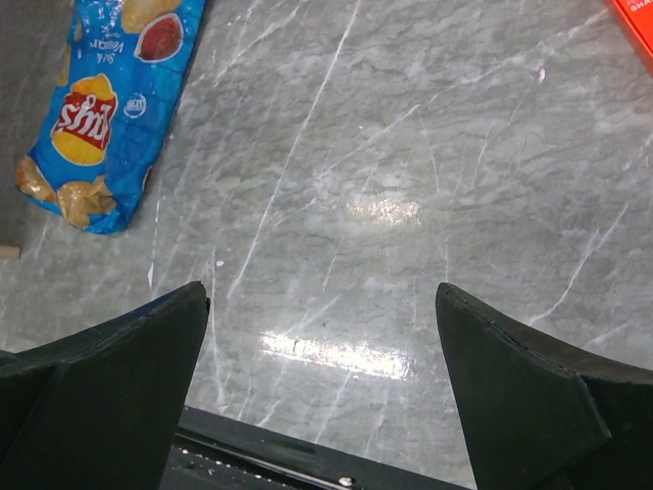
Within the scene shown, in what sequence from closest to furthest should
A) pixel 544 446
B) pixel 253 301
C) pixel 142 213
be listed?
pixel 544 446 → pixel 253 301 → pixel 142 213

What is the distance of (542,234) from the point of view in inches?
10.16

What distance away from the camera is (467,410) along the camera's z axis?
11.3cm

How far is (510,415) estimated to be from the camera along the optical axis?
0.281 feet

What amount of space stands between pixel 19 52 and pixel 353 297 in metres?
0.559

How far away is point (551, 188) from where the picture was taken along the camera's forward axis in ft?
0.845

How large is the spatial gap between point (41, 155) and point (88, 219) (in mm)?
98

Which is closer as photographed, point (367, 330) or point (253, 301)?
point (367, 330)

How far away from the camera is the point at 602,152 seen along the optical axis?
24.8 cm

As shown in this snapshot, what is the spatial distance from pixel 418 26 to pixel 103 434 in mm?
320

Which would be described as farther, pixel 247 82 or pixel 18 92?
pixel 18 92

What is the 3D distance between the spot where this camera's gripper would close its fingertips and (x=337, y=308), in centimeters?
16.7

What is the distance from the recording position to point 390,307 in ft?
0.971

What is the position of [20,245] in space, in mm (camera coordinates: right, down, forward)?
(-389, 3, 492)

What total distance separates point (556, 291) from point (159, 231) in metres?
0.348

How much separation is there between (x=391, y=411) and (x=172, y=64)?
367mm

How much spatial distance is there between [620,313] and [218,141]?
1.114 ft

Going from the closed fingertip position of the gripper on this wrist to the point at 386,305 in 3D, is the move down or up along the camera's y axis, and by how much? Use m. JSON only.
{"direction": "down", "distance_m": 0.028}

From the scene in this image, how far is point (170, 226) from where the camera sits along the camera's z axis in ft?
1.281

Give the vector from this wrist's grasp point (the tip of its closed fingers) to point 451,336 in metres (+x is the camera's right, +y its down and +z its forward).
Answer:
(0.043, 0.012, -0.020)

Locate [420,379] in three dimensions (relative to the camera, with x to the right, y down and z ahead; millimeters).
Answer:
(61, 97, 283)

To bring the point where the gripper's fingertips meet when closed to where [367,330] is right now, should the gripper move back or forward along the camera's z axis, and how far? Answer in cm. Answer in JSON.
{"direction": "forward", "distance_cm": 15.3}

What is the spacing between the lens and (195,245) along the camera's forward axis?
376 mm

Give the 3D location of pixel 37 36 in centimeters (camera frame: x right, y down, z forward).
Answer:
(-38.0, -26.4, 50.8)

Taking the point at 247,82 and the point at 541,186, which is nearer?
the point at 541,186

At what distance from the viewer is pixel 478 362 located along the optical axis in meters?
0.105

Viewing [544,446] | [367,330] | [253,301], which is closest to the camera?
[544,446]
